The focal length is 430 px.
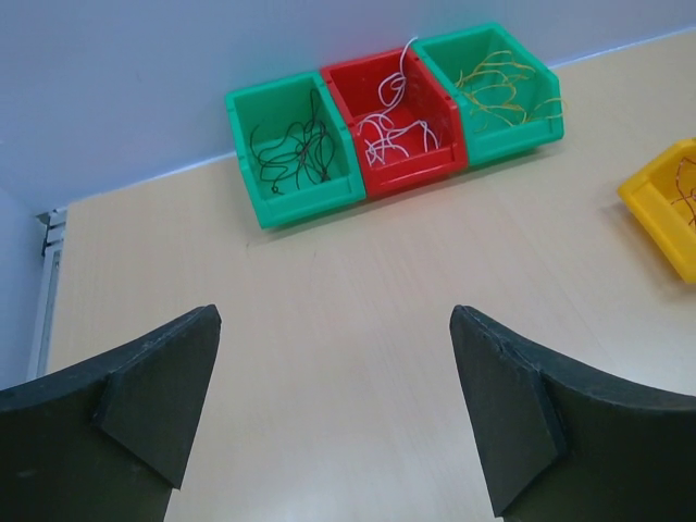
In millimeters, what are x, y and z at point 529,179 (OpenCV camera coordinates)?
(206, -101, 491)

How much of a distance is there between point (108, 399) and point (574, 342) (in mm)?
387

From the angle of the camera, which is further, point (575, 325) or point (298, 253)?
point (298, 253)

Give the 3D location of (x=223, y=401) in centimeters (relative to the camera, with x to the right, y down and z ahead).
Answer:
(-11.4, 12.1, 38.0)

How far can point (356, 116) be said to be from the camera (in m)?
0.573

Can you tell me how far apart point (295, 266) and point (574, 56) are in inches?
20.31

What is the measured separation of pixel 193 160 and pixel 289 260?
0.224m

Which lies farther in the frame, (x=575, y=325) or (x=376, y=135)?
(x=376, y=135)

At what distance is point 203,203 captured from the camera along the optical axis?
523mm

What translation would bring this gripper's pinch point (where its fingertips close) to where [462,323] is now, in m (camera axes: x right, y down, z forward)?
(0.042, 0.002, -0.011)

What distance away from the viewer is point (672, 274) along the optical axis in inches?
15.93

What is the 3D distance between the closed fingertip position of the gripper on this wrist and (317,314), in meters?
0.274

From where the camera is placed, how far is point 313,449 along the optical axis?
349mm

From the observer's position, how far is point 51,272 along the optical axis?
50.2cm

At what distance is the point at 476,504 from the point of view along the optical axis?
31.6cm

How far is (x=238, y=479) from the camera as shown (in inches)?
13.48

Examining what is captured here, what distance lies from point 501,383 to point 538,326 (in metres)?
0.317

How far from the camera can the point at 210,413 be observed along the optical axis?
0.375m

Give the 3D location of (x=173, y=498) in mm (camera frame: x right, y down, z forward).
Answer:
(-143, 186, 338)

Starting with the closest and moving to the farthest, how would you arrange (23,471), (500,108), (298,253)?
(23,471), (298,253), (500,108)

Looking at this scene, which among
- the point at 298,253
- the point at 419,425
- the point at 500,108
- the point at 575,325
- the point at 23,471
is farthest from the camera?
the point at 500,108

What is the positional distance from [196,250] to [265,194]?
103mm

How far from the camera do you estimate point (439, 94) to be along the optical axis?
1.541 feet

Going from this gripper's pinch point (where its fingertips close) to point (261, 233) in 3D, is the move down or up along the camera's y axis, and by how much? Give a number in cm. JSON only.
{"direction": "up", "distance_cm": 5.5}

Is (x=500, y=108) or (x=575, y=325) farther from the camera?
(x=500, y=108)

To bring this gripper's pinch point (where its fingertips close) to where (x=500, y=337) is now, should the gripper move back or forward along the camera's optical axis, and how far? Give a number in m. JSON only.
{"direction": "back", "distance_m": 0.041}

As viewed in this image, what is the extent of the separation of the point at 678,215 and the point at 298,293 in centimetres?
36.6
